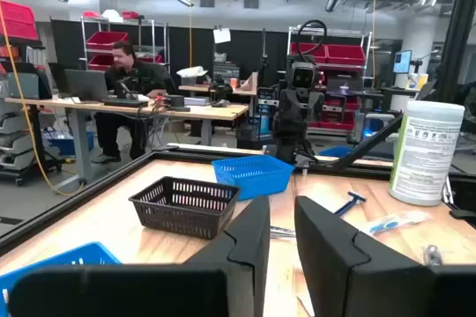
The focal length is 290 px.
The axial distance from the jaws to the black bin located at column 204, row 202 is 37.3 centimetres.
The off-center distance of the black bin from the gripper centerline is 10.8 centimetres to the left.
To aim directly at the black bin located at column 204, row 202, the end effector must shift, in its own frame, down.
